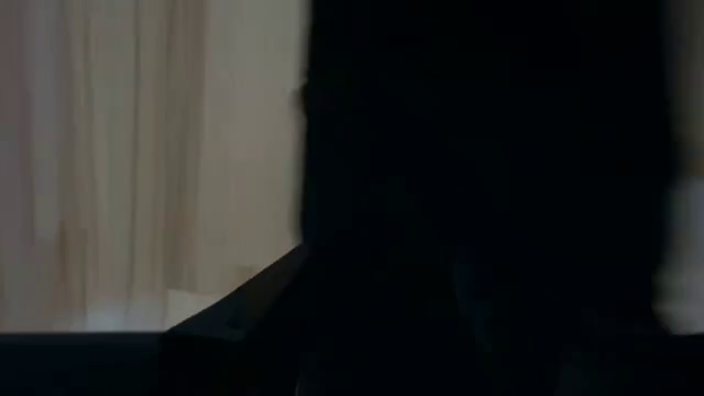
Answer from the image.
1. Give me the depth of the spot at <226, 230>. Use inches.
8.6 inches
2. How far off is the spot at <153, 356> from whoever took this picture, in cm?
3.5 centimetres
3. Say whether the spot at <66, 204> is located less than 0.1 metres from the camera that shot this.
No
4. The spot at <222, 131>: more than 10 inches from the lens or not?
No
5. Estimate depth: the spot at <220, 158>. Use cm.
21.5 centimetres
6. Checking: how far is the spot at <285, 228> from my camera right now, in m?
0.209 metres
